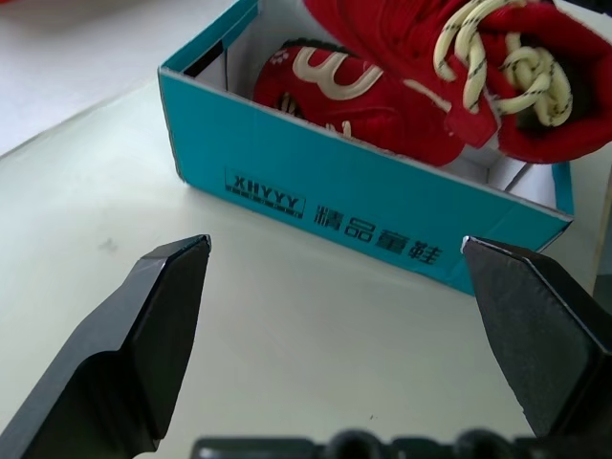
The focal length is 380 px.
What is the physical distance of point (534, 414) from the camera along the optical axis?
72 mm

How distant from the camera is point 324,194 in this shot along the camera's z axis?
0.212 m

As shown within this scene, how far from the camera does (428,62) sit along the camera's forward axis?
0.184 meters

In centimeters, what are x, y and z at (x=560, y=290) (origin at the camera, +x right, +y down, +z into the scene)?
(4.7, 1.1, 6.7)

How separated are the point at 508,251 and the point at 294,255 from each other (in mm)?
155

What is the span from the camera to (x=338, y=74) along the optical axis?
0.247m

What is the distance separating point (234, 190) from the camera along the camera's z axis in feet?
0.774

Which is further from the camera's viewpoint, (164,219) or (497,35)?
(164,219)

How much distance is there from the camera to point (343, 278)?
0.221 metres

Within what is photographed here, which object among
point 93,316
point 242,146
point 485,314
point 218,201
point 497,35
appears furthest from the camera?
point 218,201

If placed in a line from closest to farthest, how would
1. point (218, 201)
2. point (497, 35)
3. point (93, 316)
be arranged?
point (93, 316)
point (497, 35)
point (218, 201)

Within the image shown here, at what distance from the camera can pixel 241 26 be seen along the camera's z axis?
0.240 meters

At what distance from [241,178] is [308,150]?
0.053m

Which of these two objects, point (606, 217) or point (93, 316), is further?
point (606, 217)

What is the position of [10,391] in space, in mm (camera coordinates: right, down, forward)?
(-139, 77, 175)

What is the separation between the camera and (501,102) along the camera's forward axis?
6.79 inches

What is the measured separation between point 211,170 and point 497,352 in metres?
0.188

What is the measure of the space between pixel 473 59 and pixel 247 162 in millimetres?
124

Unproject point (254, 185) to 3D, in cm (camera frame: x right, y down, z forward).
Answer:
(-3.0, -2.6, 22.5)

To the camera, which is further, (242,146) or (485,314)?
(242,146)

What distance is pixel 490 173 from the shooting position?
0.281 meters

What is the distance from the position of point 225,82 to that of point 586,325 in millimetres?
236

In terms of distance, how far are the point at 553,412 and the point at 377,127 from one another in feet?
0.688
